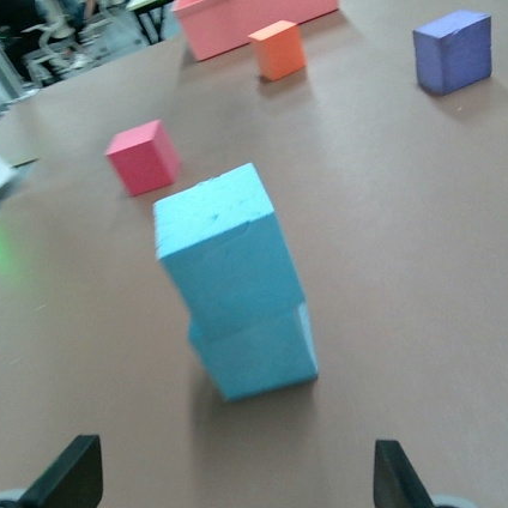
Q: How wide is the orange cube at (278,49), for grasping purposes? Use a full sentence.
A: To grasp the orange cube at (278,49), the gripper must open about 7.1 centimeters.
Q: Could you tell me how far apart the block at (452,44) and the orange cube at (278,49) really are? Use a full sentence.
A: Going straight from the block at (452,44) to the orange cube at (278,49) covers 29.5 centimeters.
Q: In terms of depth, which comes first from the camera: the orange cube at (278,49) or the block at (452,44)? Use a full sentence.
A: Measured from the camera, the closer of the orange cube at (278,49) and the block at (452,44) is the block.
